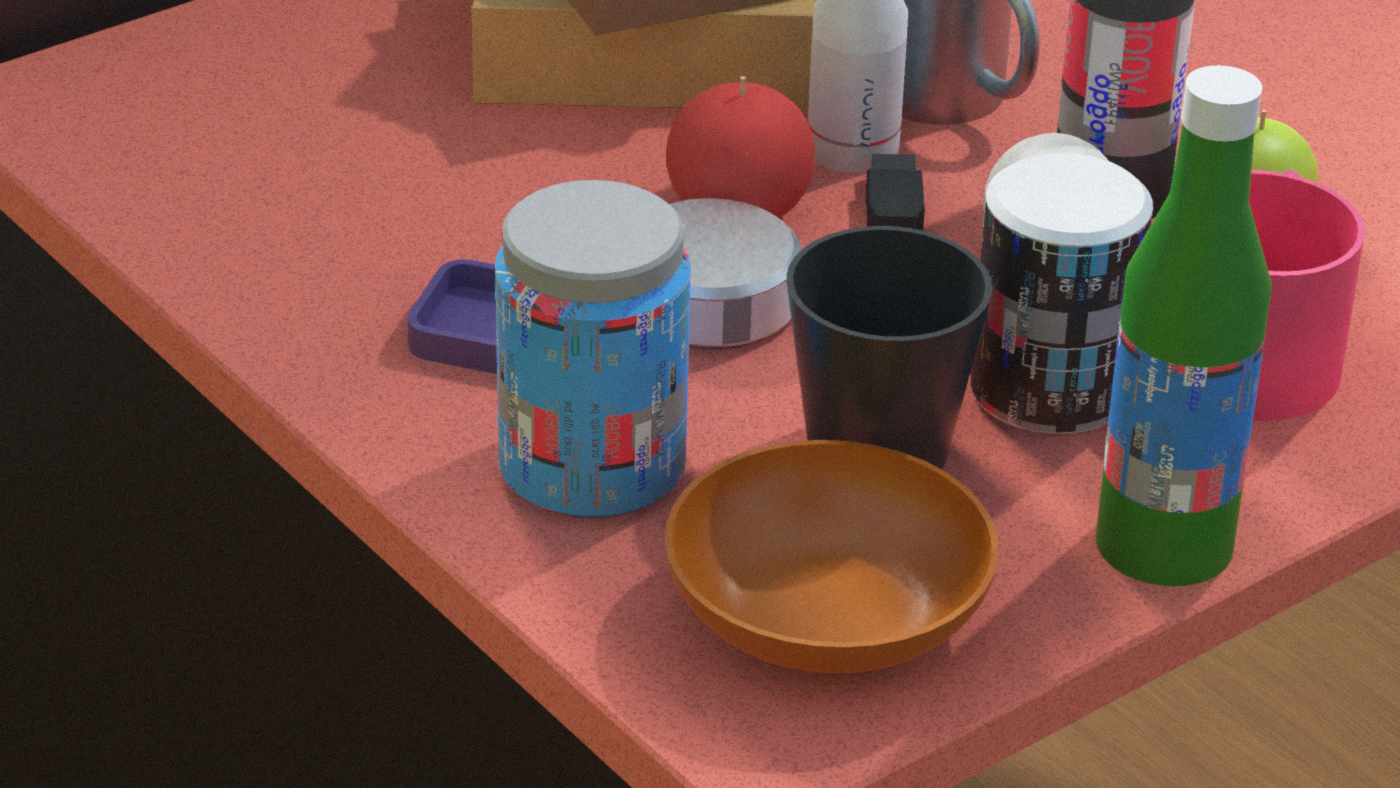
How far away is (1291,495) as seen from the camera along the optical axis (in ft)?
4.94

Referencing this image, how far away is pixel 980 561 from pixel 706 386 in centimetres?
19.8

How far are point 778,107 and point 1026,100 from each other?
19.1cm

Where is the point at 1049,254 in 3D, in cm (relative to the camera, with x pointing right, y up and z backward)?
(15.3, 6.1, -147.9)

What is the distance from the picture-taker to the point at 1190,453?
141.1 cm

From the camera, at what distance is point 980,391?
1.55 meters

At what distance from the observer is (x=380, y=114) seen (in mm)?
1754

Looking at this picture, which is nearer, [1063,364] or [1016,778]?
[1063,364]

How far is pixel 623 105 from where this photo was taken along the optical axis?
1765 millimetres

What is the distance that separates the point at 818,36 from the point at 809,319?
10.88 inches

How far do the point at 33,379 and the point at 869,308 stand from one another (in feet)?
2.00

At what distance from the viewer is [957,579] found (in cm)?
142.8

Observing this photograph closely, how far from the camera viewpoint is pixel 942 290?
151.0 centimetres

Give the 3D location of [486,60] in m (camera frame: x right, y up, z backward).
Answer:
(-0.110, 0.172, -1.750)

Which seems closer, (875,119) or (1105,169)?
(1105,169)

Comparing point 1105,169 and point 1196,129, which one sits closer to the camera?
point 1196,129

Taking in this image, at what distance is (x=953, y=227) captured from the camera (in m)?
1.68
